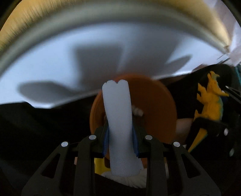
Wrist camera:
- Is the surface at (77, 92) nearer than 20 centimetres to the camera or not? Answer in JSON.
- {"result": false}
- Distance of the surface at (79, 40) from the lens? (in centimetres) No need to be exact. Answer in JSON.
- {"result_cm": 12}
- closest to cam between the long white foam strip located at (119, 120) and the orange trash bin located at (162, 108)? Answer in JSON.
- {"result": "long white foam strip"}
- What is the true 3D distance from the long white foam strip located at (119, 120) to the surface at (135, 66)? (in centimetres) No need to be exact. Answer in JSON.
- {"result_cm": 23}
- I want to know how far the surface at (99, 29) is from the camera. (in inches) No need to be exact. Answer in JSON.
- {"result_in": 4}
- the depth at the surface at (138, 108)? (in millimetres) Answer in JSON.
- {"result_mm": 436}
